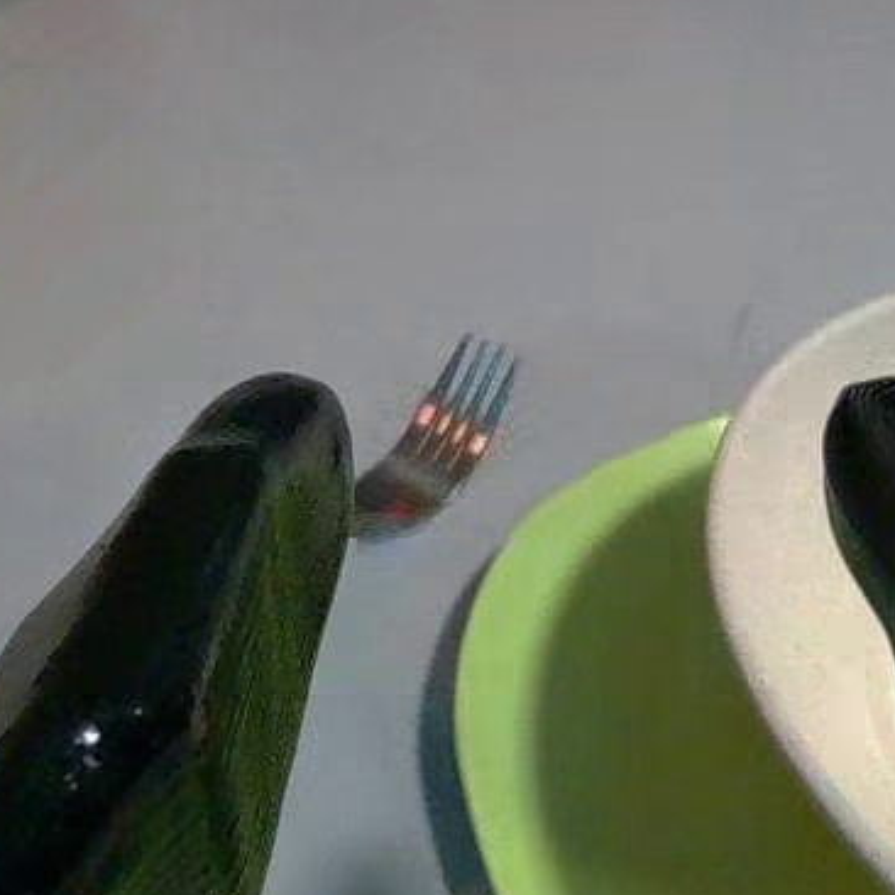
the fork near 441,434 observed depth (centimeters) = 26.8
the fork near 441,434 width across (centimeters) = 2.2
